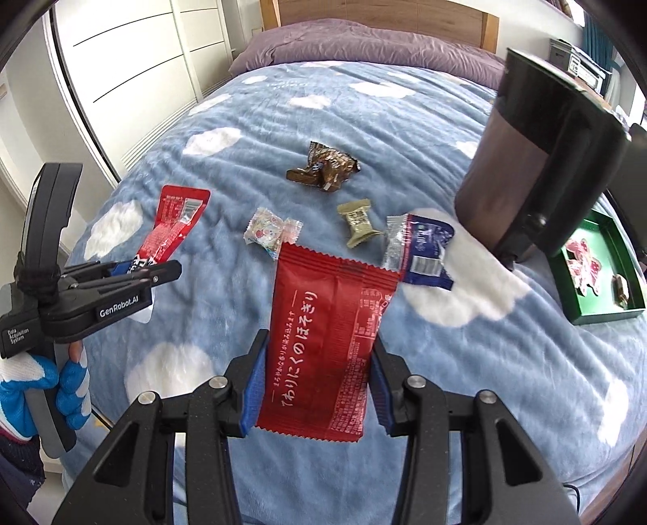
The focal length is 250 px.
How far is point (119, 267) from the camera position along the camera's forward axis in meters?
0.173

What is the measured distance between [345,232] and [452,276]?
0.415ft

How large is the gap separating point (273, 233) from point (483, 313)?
237mm

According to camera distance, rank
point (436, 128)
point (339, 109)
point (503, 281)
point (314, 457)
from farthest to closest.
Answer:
1. point (339, 109)
2. point (436, 128)
3. point (503, 281)
4. point (314, 457)

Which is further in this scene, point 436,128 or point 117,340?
point 436,128

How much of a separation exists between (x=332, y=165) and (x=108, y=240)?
406mm

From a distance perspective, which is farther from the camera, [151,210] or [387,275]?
[151,210]

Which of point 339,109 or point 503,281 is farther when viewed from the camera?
point 339,109

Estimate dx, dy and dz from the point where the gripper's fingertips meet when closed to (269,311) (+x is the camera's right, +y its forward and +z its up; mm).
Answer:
(-46, 104, -3)

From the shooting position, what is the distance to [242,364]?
0.088 metres

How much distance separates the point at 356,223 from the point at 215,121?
0.499 m

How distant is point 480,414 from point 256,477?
19.6 cm

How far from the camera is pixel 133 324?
9.39 inches

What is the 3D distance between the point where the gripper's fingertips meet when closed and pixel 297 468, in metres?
0.131

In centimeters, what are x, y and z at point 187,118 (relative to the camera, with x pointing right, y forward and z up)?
(-40.1, 59.6, 47.4)

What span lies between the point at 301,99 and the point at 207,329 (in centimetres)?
55.6

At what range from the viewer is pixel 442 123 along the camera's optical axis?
1.354 feet

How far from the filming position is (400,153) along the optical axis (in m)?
0.343

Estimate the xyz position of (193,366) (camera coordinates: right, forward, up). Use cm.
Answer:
(-12.3, 21.4, -9.6)

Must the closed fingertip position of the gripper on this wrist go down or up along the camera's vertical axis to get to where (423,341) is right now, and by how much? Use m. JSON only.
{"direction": "down", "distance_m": 0.028}

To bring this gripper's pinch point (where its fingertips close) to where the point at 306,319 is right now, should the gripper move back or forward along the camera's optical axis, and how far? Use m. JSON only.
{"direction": "back", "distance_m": 0.030}

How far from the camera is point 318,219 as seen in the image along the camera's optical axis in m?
0.283

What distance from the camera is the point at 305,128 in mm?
412

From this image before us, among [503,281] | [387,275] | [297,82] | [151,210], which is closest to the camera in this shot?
[387,275]

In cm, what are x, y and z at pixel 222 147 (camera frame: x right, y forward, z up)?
(-17.8, 40.9, 23.3)

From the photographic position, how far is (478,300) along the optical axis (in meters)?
0.215

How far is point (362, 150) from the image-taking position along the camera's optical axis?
34.8 cm
